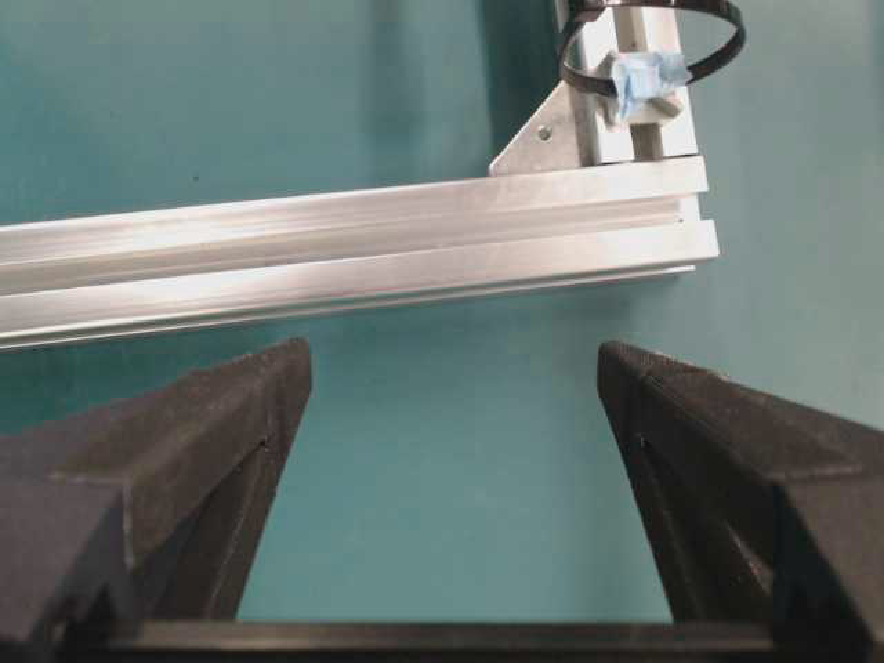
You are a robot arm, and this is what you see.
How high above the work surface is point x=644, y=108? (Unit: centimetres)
3.2 centimetres
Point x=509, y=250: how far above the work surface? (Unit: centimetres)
2.8 centimetres
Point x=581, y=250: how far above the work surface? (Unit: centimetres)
2.8 centimetres
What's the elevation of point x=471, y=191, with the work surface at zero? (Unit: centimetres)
2.7 centimetres
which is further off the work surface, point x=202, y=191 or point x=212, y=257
Point x=212, y=257
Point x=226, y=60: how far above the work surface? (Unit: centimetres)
0.0 centimetres
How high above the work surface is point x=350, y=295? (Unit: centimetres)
2.8 centimetres
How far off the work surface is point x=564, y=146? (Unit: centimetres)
2.4 centimetres
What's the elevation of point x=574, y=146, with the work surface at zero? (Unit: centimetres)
2.4 centimetres
